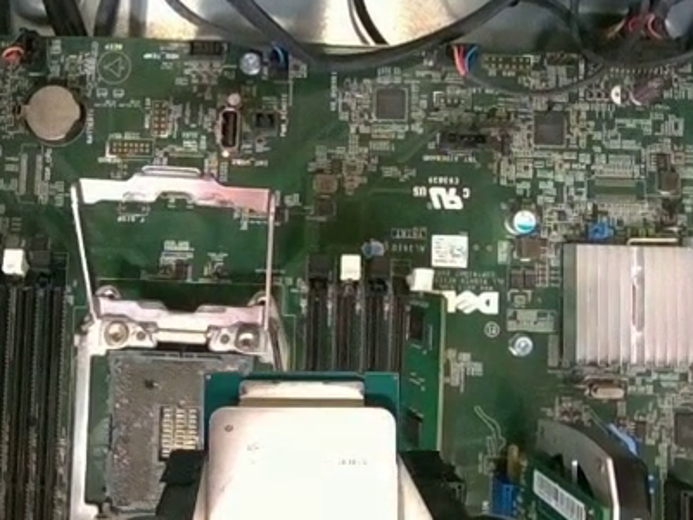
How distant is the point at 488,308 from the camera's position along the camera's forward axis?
0.839 ft

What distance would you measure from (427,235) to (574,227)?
5.3 centimetres

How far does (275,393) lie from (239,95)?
116 millimetres

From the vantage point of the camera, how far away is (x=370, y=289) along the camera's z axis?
246mm

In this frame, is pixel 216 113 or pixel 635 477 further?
pixel 216 113

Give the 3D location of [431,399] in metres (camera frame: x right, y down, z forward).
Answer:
(0.026, 0.044, 0.224)

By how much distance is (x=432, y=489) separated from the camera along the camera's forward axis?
13.9 centimetres

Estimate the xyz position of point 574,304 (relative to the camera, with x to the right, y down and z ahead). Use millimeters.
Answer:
(77, 15, 248)

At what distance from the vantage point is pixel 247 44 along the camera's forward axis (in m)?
0.245

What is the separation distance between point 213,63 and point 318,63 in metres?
0.041

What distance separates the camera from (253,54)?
24.5cm

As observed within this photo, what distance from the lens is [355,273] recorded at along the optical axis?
23.3cm

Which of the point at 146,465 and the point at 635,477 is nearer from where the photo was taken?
the point at 635,477

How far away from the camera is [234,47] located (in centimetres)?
24.5

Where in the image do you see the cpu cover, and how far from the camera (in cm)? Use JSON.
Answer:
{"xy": [171, 194], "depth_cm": 24.3}

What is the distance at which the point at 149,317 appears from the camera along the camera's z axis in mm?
239

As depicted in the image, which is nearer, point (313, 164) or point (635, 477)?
point (635, 477)

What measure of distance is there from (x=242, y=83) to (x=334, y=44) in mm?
42
